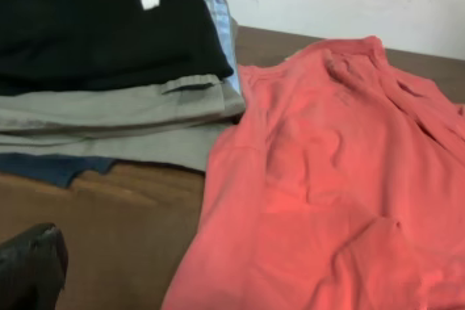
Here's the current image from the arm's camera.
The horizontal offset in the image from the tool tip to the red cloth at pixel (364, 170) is 0.085 m right.
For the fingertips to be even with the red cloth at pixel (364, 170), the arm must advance 0.243 m.
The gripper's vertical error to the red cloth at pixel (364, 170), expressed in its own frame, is 0.158 m down.
